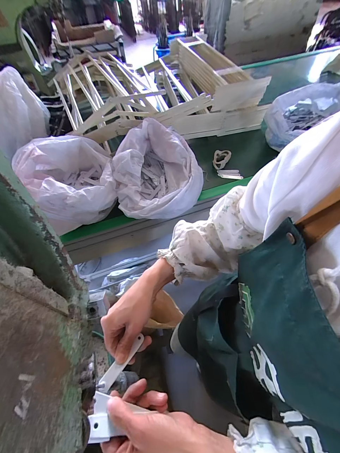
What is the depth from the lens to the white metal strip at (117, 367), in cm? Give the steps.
Edge pixels: (141, 333), (99, 391)
Actual size parallel to the image plane ≈ 10.8 cm
Apparent size = √((141 - 99)² + (391 - 333)²) = 72 px
Focal length ≈ 200 px
Depth = focal length × actual size / apparent size = 200 × 10.8 / 72 = 30.0 cm
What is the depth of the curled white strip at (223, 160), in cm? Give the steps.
Edge pixels: (218, 149), (218, 170)
Actual size parallel to the image plane ≈ 8.7 cm
Apparent size = 170 - 149 = 21 px
Depth = focal length × actual size / apparent size = 200 × 8.7 / 21 = 82.9 cm
